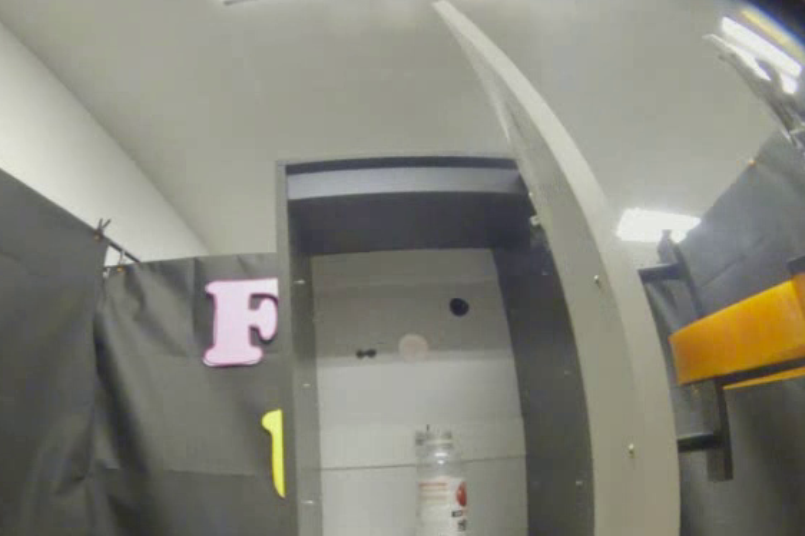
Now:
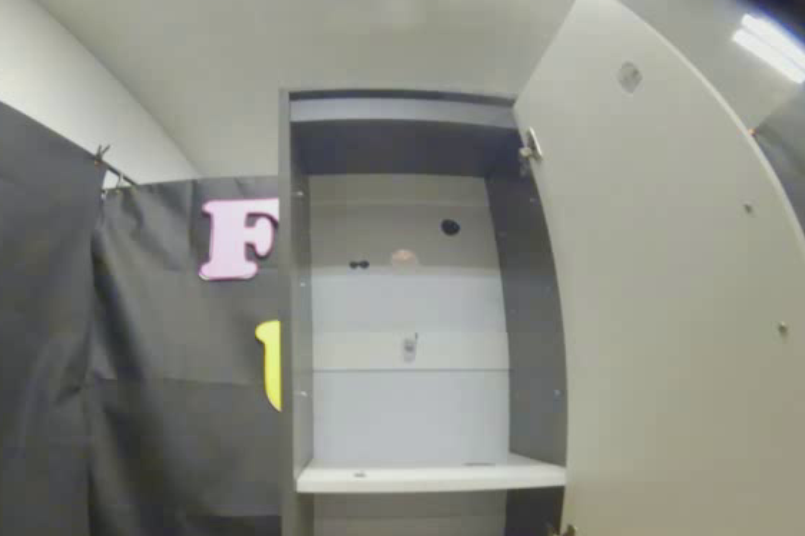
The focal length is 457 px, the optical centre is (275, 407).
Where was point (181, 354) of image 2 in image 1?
[186, 442]
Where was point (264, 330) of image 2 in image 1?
[270, 419]
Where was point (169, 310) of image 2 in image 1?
[173, 397]
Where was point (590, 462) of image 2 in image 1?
out of view
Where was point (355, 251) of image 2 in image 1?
[361, 339]
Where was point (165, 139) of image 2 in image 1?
[170, 214]
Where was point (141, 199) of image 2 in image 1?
[143, 279]
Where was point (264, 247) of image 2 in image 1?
[268, 330]
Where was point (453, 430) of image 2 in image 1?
[469, 526]
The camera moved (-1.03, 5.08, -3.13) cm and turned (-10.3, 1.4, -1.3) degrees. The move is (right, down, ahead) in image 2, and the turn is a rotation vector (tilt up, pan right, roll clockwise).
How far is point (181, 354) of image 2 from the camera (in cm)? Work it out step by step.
In image 1: (186, 442)
Lens distortion: too large to triangulate
Depth by eye ≈ 125.9 cm
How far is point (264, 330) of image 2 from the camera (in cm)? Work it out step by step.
In image 1: (270, 419)
Lens distortion: too large to triangulate
Depth by eye ≈ 129.5 cm
